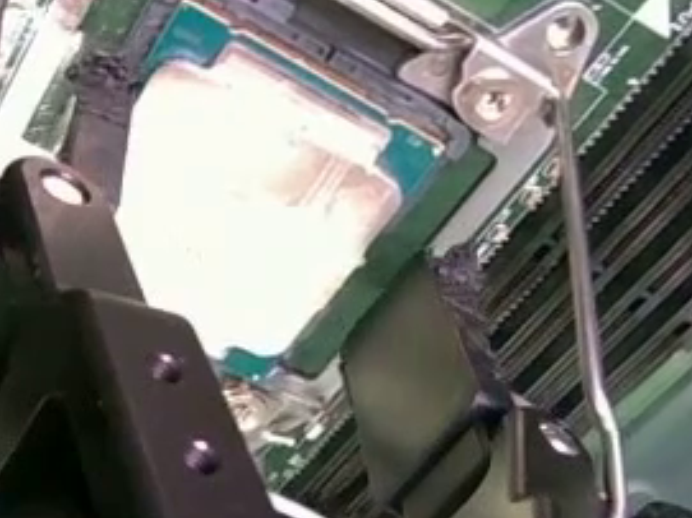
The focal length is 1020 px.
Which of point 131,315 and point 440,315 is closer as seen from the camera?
point 131,315

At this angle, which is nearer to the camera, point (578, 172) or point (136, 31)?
point (136, 31)

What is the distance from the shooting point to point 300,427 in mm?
189

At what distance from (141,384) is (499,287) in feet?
0.347

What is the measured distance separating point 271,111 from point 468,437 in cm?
5.4

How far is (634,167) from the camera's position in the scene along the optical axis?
6.54 inches

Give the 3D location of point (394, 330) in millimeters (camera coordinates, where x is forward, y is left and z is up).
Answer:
(151, -7, -10)

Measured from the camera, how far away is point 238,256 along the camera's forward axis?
0.158 meters

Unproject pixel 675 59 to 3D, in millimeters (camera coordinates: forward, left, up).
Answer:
(157, -47, 29)

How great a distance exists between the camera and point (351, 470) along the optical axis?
7.78 inches

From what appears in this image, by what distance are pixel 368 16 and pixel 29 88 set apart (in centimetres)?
5.0

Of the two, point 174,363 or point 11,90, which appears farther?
point 11,90

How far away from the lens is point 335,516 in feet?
0.667

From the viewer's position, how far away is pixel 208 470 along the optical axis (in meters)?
0.077

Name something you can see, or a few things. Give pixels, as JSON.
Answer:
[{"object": "wire locking lever", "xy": [591, 292]}]

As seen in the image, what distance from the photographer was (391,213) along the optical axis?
0.157 meters

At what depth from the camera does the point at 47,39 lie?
0.142 metres

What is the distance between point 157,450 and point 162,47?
81mm
